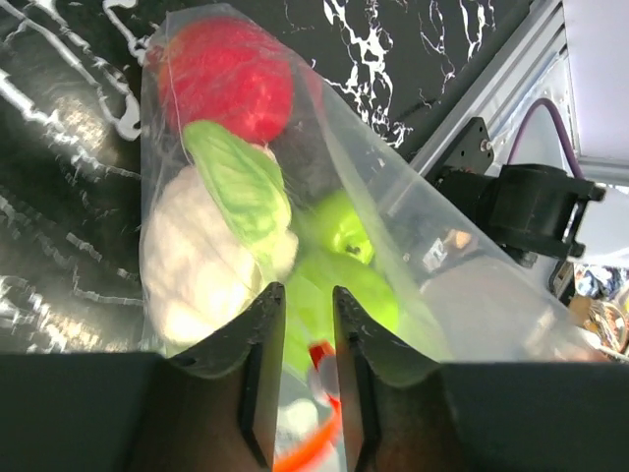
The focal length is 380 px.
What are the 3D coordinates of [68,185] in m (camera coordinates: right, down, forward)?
(-0.147, -0.032, 0.225)

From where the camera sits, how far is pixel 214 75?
197 mm

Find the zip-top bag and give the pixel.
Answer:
(422, 227)

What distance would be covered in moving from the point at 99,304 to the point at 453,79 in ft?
1.29

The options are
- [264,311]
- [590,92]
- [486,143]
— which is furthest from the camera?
[590,92]

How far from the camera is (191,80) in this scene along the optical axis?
19.6 cm

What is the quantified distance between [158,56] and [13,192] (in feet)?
0.36

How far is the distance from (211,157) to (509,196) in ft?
0.89

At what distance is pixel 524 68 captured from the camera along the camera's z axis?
0.48 meters

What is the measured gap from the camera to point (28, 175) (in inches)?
8.38

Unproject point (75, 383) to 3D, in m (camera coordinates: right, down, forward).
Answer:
(-0.021, 0.012, 0.032)

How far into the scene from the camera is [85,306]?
0.816 ft

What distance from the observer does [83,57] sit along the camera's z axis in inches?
8.39

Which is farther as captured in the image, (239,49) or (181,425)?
(239,49)

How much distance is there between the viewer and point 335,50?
31.0 cm

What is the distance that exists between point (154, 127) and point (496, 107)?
40.4 cm

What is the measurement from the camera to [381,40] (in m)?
0.34

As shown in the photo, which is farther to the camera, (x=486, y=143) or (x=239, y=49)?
(x=486, y=143)
